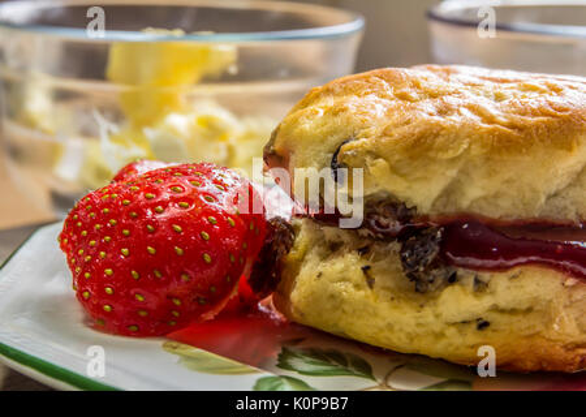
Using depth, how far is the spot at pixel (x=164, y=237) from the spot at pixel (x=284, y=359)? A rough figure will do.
1 inch
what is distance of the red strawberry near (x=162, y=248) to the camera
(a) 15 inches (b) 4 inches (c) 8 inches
c
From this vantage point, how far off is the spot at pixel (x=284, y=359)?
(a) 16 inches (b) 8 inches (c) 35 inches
b
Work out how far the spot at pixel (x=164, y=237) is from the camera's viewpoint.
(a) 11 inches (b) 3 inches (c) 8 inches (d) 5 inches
c
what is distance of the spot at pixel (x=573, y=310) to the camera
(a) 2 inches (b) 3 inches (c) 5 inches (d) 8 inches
d
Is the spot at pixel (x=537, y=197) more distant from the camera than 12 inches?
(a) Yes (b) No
b
